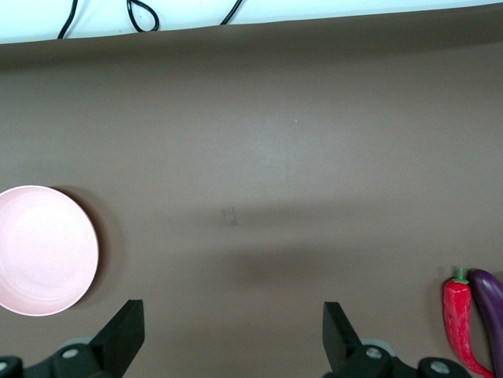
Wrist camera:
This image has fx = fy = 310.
Prompt: gripper to the pink plate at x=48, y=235: go left or go right?
Response: Left

Prompt: If the end effector travels 4 inches straight along where it's pointed, does it stop short of the red chili pepper?
Response: Yep

Prompt: Along the gripper's pointing direction, would the pink plate lie beyond a 20 inches advance?
Response: Nope

Prompt: How far are the tips of the gripper jaws from the eggplant?
Response: 16.7 inches

Prompt: Is the red chili pepper left or right of the robot hand?
Response: Right

